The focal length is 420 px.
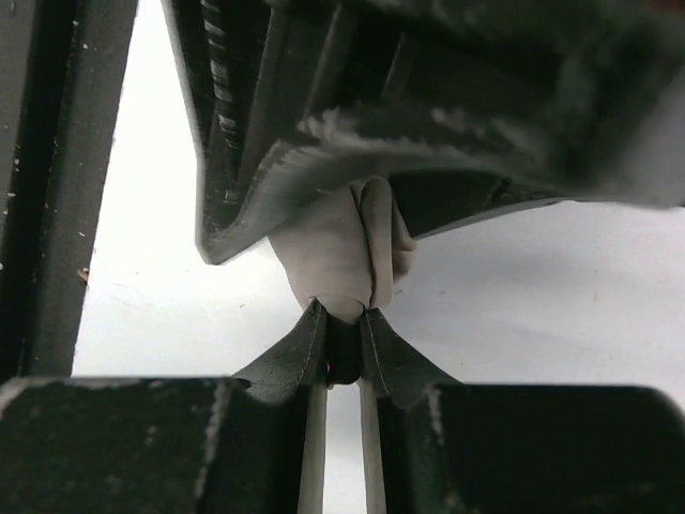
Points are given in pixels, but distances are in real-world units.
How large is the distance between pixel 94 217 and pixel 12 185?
0.111ft

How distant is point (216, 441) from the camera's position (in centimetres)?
3.5

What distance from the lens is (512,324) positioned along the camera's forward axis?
0.646 feet

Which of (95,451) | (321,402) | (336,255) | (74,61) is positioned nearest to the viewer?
(95,451)

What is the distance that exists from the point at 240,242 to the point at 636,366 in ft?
0.67

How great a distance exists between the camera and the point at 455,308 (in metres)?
0.19

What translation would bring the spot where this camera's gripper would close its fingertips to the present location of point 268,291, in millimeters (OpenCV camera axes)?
(-34, -3, 39)

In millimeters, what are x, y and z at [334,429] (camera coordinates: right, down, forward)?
(-6, 82, 201)

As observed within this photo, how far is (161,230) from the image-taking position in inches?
7.15

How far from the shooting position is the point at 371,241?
0.13 metres

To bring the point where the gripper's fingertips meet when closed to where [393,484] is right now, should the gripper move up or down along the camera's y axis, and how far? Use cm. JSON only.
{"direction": "down", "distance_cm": 1.8}

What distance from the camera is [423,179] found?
13.0 centimetres

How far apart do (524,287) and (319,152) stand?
0.528 feet

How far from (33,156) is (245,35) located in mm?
147

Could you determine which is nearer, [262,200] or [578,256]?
[262,200]

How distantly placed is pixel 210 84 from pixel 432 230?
2.95 inches

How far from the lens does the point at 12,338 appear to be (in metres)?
0.19

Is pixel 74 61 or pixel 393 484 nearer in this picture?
pixel 393 484

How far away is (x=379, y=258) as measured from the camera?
0.13 metres

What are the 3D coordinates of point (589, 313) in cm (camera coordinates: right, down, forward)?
(11.5, 2.5, 19.8)

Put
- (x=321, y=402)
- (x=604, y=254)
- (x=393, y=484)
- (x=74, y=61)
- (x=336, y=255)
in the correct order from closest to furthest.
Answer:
(x=393, y=484) < (x=321, y=402) < (x=336, y=255) < (x=74, y=61) < (x=604, y=254)

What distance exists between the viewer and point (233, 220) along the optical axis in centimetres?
10.2

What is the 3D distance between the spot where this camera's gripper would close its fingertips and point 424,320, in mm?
59

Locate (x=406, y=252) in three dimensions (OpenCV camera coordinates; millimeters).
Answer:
(19, -3, 137)

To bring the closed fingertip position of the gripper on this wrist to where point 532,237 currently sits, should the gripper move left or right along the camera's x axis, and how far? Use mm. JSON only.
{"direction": "right", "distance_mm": 86}

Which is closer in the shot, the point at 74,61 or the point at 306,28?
the point at 306,28

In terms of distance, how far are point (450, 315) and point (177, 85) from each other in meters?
0.16
